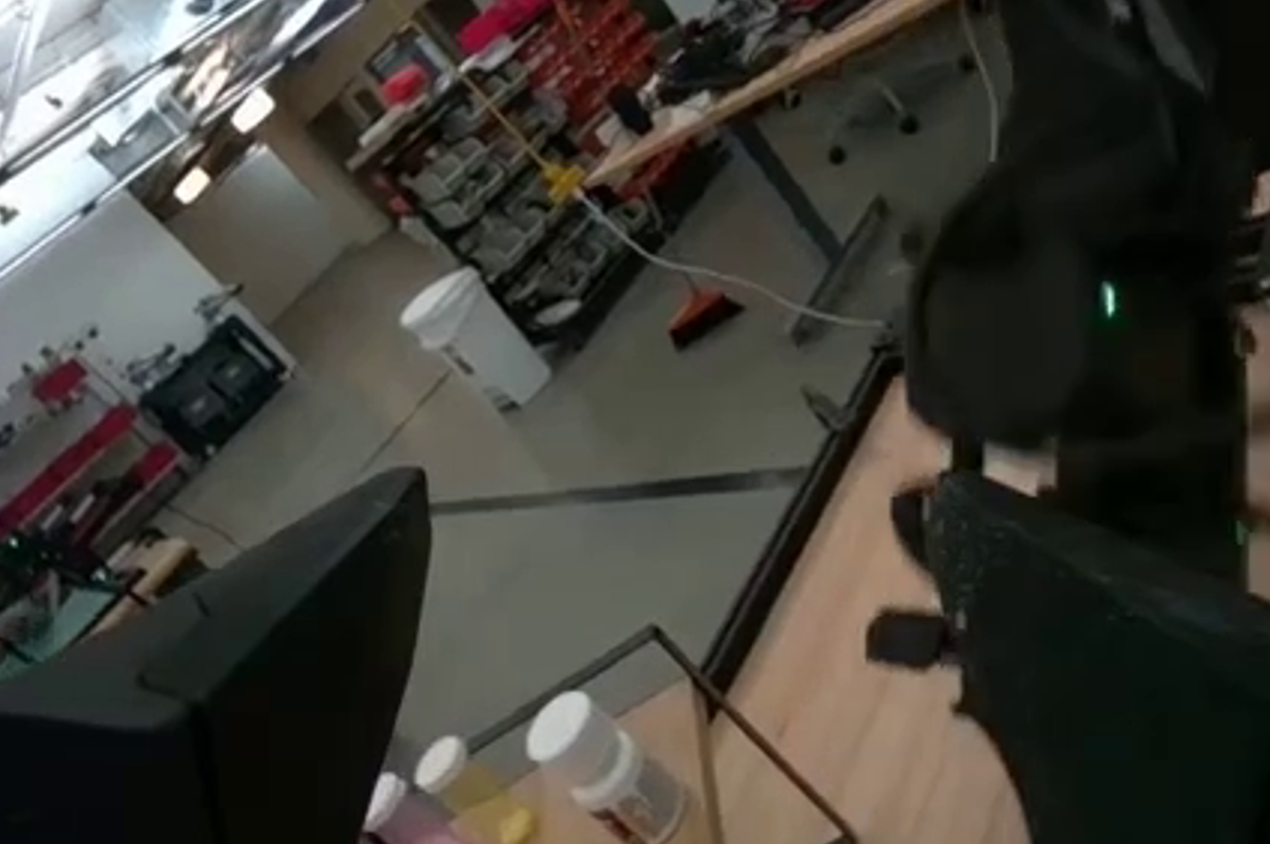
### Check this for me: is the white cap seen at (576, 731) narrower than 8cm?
Yep

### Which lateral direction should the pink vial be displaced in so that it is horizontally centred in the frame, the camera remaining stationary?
right

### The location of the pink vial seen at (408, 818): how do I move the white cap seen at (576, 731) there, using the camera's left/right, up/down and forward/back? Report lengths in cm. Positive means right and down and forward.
(-8.2, +6.9, +6.8)

